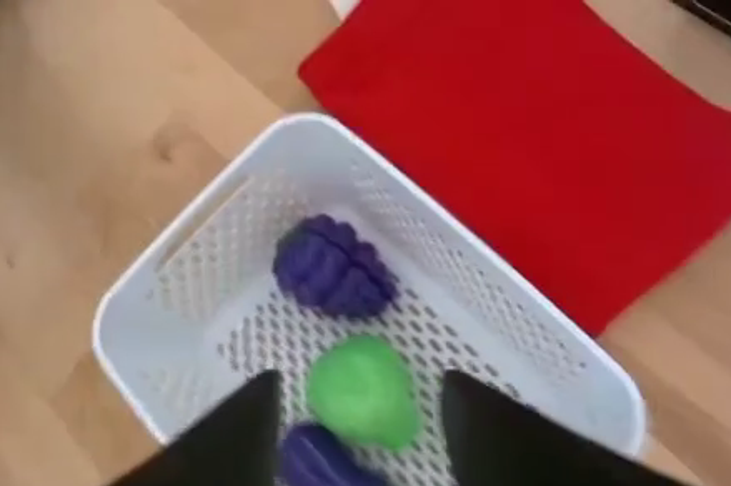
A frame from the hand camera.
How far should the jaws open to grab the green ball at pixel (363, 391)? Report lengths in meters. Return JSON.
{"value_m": 0.05}

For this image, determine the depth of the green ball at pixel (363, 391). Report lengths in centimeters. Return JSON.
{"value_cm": 24}

